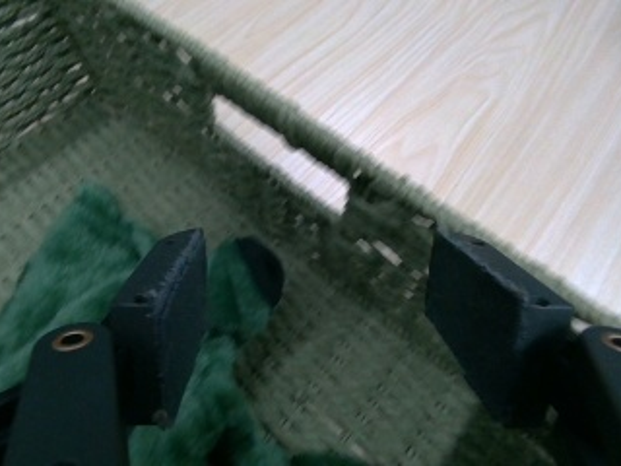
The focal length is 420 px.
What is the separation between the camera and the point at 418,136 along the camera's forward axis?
1.016 ft

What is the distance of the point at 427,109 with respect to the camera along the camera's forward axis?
324 mm

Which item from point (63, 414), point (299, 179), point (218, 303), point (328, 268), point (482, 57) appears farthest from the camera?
point (482, 57)

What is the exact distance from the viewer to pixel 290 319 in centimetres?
23.2

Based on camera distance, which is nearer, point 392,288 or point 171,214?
point 392,288

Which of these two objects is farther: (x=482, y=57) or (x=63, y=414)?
(x=482, y=57)

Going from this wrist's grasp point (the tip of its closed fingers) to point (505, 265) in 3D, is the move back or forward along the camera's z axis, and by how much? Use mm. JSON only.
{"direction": "back", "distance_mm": 30}

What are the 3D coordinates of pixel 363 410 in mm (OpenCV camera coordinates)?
(26, 89, 213)

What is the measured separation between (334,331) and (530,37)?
314mm

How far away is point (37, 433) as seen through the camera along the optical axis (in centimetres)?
4.8

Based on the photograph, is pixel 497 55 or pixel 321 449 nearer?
pixel 321 449

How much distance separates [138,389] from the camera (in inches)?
2.75

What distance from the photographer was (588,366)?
0.064 metres

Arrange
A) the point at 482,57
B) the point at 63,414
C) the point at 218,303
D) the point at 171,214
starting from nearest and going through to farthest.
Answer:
the point at 63,414 < the point at 218,303 < the point at 171,214 < the point at 482,57

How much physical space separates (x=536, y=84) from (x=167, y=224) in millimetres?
301

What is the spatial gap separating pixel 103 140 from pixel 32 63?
0.063 meters

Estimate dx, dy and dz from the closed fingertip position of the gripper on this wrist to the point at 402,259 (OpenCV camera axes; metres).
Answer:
(0.036, 0.003, 0.061)

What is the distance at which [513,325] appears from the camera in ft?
0.243

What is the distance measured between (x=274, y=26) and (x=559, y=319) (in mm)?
357

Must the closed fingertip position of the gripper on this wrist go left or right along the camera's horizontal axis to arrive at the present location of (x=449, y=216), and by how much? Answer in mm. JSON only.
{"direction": "right", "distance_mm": 42}

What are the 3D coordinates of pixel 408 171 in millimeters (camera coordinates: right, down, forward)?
(67, -42, 294)

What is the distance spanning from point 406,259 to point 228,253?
0.077 meters

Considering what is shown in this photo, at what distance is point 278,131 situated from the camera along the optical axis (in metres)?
0.164

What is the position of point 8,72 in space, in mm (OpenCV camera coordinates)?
(-189, -100, 249)

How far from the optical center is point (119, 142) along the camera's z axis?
28.3 centimetres

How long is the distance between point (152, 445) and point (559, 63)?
0.398 metres

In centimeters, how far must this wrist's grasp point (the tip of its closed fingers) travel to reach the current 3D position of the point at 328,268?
12.2
